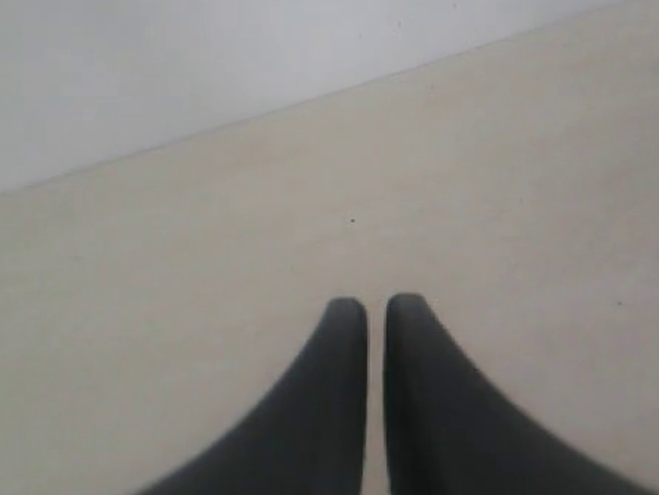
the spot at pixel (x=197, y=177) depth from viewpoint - 24in.
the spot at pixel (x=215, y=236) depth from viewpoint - 20in.
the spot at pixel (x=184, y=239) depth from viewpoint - 21in.
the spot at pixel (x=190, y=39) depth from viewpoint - 25in.
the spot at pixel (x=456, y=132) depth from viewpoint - 21in.
